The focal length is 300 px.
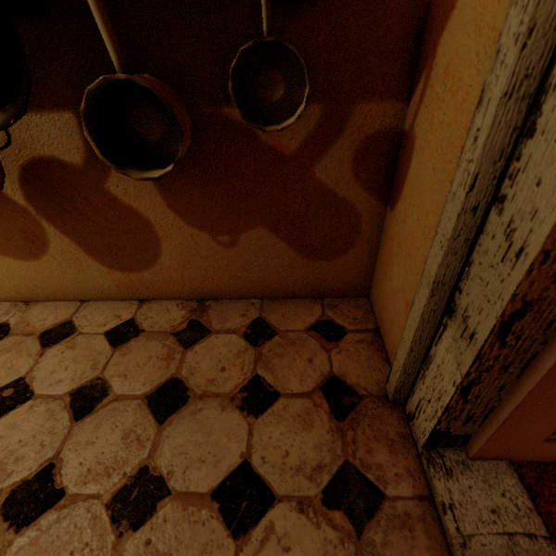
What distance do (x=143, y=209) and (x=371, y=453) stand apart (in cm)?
112

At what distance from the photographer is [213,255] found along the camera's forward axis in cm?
124

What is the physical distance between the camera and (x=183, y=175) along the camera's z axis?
1.04 m

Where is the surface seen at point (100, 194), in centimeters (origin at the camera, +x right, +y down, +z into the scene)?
(-65, -31, 109)

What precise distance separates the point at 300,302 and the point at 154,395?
68 cm

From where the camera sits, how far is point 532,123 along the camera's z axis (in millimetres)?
428

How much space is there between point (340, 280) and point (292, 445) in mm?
688

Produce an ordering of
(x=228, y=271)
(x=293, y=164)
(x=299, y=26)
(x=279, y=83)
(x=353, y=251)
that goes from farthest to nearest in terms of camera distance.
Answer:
(x=228, y=271) → (x=353, y=251) → (x=293, y=164) → (x=299, y=26) → (x=279, y=83)

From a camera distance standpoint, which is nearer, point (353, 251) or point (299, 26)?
point (299, 26)

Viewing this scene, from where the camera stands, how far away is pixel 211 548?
0.70 m

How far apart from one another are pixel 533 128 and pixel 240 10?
75 centimetres

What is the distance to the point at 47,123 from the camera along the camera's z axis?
945 millimetres

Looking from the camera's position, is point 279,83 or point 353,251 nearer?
point 279,83

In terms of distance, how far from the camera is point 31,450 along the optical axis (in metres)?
0.89

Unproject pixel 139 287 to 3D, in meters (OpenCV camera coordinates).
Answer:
(-0.63, 0.04, 1.36)

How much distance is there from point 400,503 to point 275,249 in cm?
89

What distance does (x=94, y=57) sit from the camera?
84 cm

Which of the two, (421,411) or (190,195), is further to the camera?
(190,195)

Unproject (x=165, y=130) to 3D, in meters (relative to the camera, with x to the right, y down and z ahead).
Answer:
(-0.30, -0.39, 0.79)

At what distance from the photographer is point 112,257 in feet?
4.13

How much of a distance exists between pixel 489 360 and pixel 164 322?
1146 millimetres

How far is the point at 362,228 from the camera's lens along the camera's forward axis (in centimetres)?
114

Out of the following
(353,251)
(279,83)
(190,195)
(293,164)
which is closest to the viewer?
(279,83)
